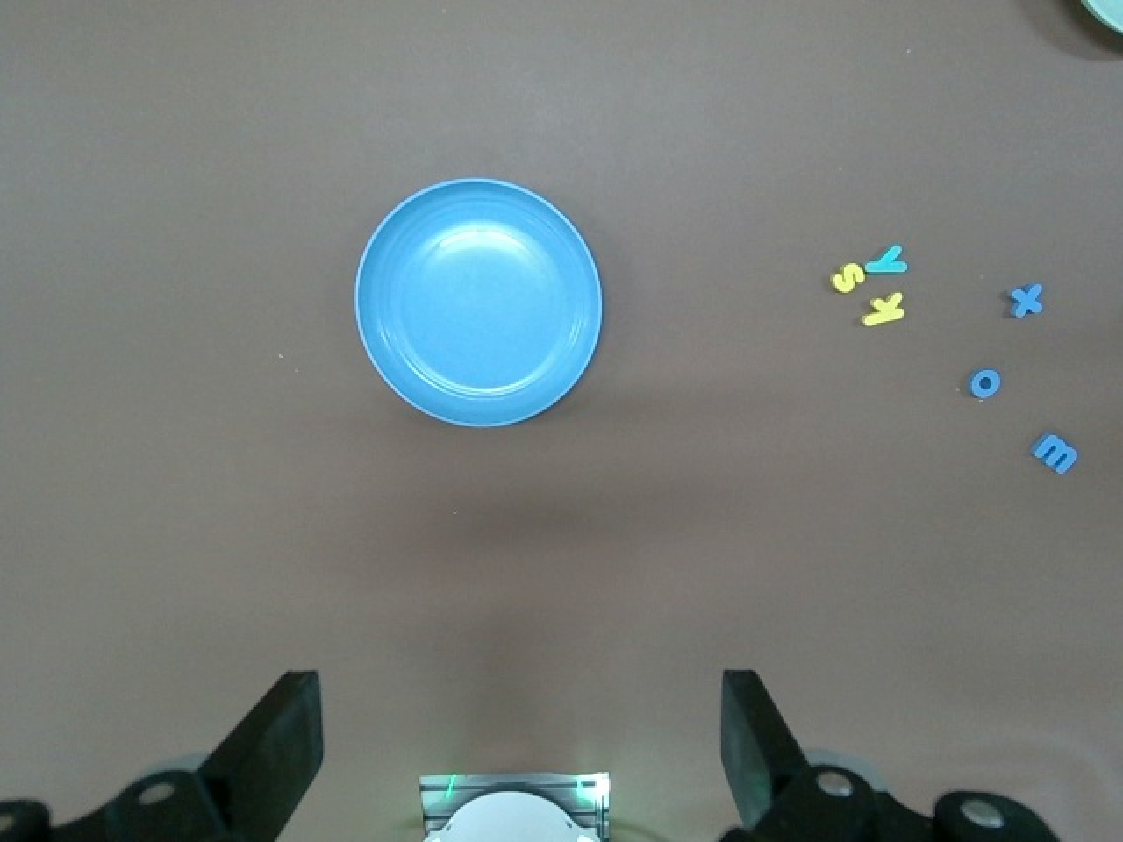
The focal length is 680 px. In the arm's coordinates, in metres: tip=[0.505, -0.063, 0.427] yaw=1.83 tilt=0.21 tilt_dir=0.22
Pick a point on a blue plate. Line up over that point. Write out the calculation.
Blue plate: pixel (478, 288)
Going straight down, the gripper lands at: (557, 353)
Gap right in the picture ~ -0.063 m
Gap up in the picture ~ 0.055 m
Picture right, in the arm's axes = (cos(yaw), sin(yaw)) = (cos(1.83), sin(1.83)) = (-0.256, 0.967)
Picture up, in the arm's axes = (-sin(yaw), cos(yaw)) = (-0.967, -0.256)
Move = gap right * picture right + gap up * picture up = -0.063 * (-0.256, 0.967) + 0.055 * (-0.967, -0.256) = (-0.037, -0.075) m
Target = tip + move = (0.505, -0.063) + (-0.037, -0.075) = (0.468, -0.138) m
Distance to move = sqrt((-0.037)**2 + (-0.075)**2) = 0.084 m
Already lined up (within 0.02 m)? 0.084 >= 0.02, so no
